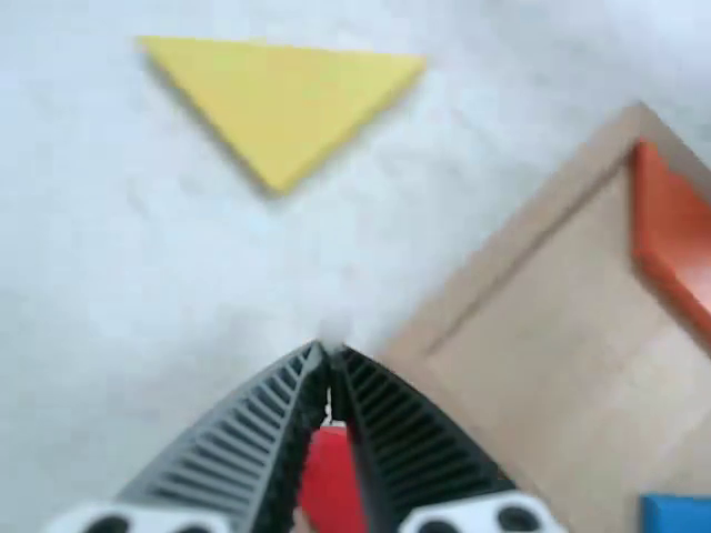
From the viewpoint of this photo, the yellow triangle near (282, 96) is 16.2 centimetres away.
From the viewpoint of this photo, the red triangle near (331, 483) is 15.5 centimetres away.
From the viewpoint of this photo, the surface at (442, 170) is 16.8 centimetres away.
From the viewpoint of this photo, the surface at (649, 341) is 16.1 centimetres away.
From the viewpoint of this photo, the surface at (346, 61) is 16.3 centimetres away.
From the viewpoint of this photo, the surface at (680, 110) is 16.8 centimetres away.
